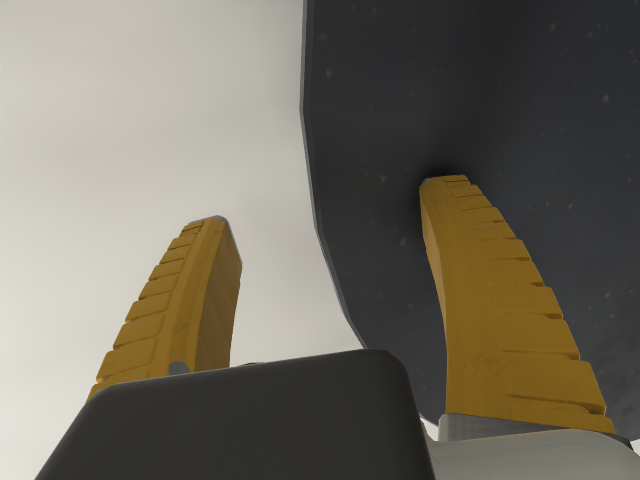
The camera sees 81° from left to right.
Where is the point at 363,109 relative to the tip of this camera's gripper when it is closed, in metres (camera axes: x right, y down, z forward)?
(0.014, -0.044, -0.026)

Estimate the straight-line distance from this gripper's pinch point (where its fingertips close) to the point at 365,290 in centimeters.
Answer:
3.6

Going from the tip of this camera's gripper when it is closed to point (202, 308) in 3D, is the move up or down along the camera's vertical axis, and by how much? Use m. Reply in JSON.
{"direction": "down", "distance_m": 0.025}

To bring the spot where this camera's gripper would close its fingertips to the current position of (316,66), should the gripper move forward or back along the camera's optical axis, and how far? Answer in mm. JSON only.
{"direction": "back", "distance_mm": 37}

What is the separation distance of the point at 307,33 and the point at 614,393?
0.33m

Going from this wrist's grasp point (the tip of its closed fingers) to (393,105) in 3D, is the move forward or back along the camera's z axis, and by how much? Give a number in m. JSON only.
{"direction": "back", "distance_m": 0.024}

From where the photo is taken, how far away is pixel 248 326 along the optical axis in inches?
11.62

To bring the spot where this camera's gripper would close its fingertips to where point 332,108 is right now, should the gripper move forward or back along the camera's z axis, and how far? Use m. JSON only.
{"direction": "back", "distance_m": 0.030}

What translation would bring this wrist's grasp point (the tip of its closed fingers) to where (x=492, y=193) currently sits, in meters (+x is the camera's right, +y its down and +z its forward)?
(0.077, -0.016, 0.006)

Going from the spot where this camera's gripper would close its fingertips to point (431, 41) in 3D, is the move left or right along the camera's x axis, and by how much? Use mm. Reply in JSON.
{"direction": "right", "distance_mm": 39}

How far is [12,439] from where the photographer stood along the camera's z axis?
261mm

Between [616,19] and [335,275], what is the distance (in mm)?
159

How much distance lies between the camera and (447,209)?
0.13 meters

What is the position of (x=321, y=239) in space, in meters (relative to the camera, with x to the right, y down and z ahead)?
(0.001, 0.000, 0.162)

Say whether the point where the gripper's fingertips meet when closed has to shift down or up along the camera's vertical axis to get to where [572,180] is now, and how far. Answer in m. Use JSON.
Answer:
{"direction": "up", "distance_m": 0.024}

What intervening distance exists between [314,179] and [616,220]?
173 mm

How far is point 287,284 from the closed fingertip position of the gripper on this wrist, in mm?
133

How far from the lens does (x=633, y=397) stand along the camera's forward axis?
290mm

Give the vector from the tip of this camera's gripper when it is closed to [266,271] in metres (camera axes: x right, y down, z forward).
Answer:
(-0.043, 0.029, 0.113)

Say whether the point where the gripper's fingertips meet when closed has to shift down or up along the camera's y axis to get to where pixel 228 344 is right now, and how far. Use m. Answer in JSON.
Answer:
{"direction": "down", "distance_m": 0.040}
